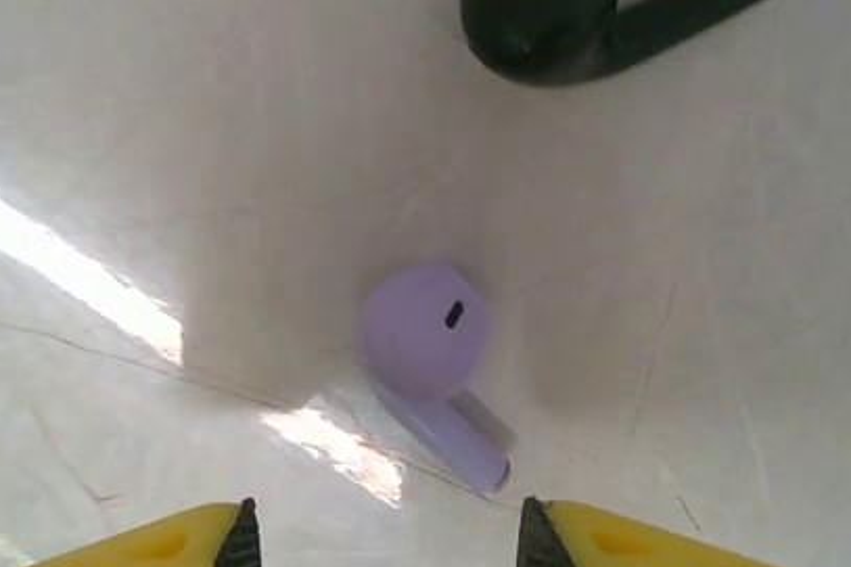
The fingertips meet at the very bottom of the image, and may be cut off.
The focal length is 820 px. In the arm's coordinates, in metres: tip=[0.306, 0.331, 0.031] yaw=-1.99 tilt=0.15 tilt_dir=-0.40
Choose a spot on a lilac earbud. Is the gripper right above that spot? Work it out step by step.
Lilac earbud: at (423, 321)
Spot straight below the gripper: (387, 454)
Gap right in the picture ≈ 0.004 m
Gap up in the picture ≈ 0.020 m
Picture right, in the arm's axes = (cos(yaw), sin(yaw)) = (cos(-1.99), sin(-1.99)) = (-0.407, -0.913)
Picture up, in the arm's axes = (-sin(yaw), cos(yaw)) = (0.913, -0.407)
Move = gap right × picture right + gap up × picture up = 0.004 × (-0.407, -0.913) + 0.020 × (0.913, -0.407) = (0.017, -0.012) m
New position = tip + move = (0.306, 0.331) + (0.017, -0.012) = (0.323, 0.319) m
Length of the move = √(0.017² + (-0.012)²) = 0.021 m
Lined up (within 0.02 m)? 0.021 ≥ 0.02, so no
